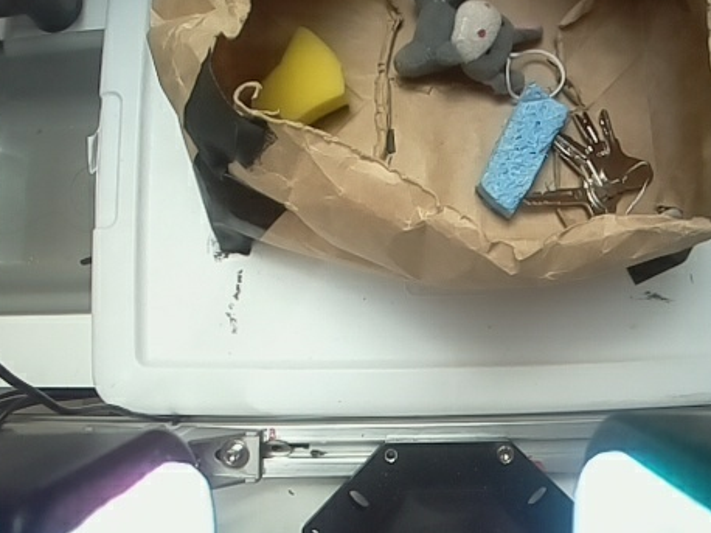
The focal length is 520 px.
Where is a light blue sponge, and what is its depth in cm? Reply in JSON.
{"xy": [539, 117], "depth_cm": 28.3}
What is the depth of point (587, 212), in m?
0.30
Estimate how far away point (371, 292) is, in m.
0.30
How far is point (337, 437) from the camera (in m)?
0.29
